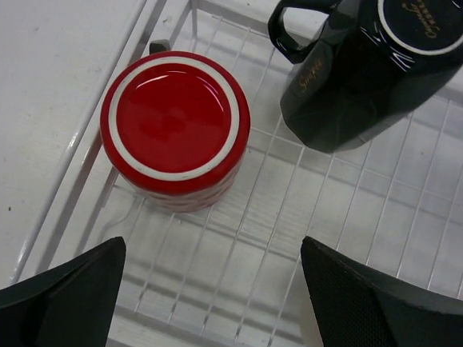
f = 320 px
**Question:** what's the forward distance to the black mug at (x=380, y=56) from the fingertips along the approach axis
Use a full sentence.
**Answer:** The along-axis distance from the fingertips to the black mug at (x=380, y=56) works out to 67 millimeters.

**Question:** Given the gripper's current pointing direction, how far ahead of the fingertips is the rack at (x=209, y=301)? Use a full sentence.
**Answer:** The axial distance from the jaws to the rack at (x=209, y=301) is 26 millimeters.

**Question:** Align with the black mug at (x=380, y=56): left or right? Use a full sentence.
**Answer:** The lateral correction needed for the black mug at (x=380, y=56) is to the right.

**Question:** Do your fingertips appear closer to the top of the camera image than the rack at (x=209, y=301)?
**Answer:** Yes.

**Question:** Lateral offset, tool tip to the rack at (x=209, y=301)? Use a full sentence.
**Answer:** Measured sideways from the fingers, the position of the rack at (x=209, y=301) is 2 millimeters left.

